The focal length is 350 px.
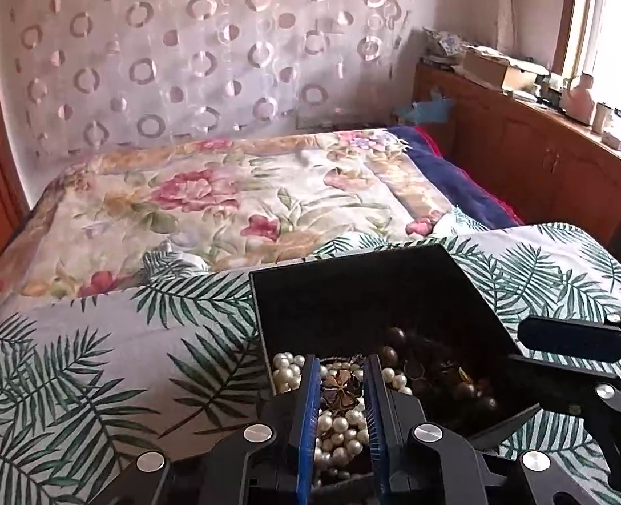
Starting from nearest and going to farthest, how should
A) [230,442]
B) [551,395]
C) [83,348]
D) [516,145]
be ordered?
[230,442] → [551,395] → [83,348] → [516,145]

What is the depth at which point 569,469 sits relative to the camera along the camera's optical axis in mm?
143

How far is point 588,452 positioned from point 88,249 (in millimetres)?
941

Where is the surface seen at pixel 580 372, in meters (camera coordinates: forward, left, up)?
(0.097, -0.101, -0.044)

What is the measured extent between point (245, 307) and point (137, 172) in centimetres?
104.0

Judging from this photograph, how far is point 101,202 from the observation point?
2.990 ft

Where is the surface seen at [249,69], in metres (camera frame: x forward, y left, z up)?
(1.715, 0.347, 0.994)

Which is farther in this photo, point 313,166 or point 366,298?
point 313,166

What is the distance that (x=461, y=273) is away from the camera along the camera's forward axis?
20.3 cm

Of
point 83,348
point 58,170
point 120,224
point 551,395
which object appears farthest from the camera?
point 58,170

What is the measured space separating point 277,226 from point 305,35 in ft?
4.616

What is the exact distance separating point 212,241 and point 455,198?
0.694 m

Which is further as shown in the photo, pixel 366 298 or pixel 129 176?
pixel 129 176

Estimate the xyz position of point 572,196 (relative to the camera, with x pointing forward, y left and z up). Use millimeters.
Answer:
(1106, -1035, 246)

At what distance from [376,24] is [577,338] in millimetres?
2084

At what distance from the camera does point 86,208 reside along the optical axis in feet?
2.864

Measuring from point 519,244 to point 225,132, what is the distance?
6.080 ft

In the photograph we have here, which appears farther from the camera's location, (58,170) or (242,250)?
(58,170)

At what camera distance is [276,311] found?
0.689 feet

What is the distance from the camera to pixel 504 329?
166 mm

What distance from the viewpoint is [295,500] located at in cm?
6.3

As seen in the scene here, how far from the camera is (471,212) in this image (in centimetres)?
91.0

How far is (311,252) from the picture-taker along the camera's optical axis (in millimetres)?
741
